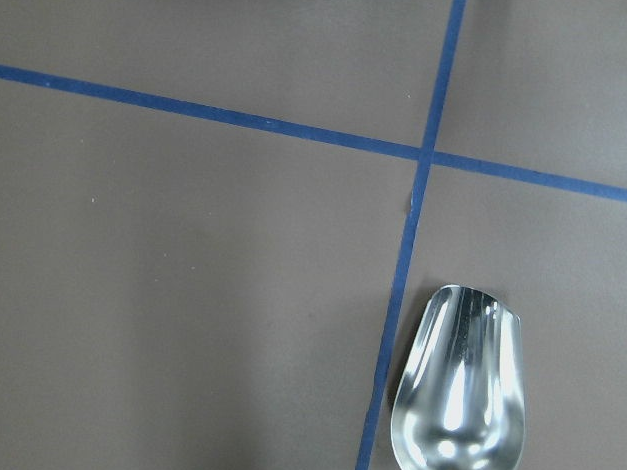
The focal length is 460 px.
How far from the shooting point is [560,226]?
361mm

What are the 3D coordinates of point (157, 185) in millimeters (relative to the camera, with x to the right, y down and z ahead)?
(-118, -37, 349)

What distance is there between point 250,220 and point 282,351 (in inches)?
4.12

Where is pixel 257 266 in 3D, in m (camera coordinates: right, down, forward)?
(-0.043, 0.024, 0.355)

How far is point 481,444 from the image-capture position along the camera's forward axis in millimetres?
337

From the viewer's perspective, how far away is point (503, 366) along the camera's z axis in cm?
34.6

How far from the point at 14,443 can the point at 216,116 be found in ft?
0.971

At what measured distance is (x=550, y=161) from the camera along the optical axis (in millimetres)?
358

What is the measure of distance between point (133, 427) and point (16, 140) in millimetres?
235

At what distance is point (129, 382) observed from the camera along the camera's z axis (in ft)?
1.171

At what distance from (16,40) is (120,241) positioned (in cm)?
16.6

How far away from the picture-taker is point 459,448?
1.109ft

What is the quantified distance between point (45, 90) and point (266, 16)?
17.3 cm

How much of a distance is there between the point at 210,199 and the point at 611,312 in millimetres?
328

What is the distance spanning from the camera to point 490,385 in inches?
13.47

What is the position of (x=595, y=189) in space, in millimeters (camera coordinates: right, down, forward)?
(221, -36, 360)

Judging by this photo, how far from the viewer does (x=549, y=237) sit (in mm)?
361

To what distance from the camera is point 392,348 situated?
1.189 ft
